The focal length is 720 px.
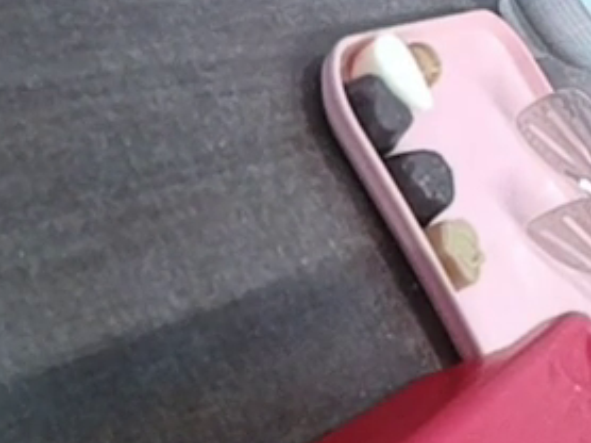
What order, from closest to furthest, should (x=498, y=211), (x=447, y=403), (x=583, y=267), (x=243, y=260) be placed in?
(x=447, y=403) → (x=243, y=260) → (x=498, y=211) → (x=583, y=267)

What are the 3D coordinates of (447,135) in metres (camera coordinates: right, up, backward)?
(0.068, 0.039, -0.316)

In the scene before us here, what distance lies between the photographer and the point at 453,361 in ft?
0.835

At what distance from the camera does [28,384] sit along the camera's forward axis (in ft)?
0.475

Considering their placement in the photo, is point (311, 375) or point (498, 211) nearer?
point (311, 375)

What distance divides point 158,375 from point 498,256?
184mm

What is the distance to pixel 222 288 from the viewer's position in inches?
7.64

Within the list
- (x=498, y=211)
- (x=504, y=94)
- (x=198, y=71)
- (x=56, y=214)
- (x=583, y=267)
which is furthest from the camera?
(x=504, y=94)

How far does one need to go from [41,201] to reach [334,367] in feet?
0.326

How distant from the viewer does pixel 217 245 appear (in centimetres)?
20.0

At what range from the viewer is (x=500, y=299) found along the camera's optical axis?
292 mm

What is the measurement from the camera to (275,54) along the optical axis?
0.258 m

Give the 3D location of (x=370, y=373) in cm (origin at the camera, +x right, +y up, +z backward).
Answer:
(2.4, -4.7, -22.2)

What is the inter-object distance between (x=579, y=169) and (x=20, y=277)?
1.076 ft

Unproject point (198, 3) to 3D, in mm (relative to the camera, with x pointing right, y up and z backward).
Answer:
(-32, 76, -241)

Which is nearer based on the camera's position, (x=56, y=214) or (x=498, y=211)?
(x=56, y=214)

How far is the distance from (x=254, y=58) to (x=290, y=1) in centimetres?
4.8

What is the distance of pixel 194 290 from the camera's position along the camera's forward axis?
0.187 m

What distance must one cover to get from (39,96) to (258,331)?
8.7 cm

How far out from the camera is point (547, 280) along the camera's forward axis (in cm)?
33.1

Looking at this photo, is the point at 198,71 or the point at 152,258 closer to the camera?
the point at 152,258

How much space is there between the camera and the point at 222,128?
0.724ft
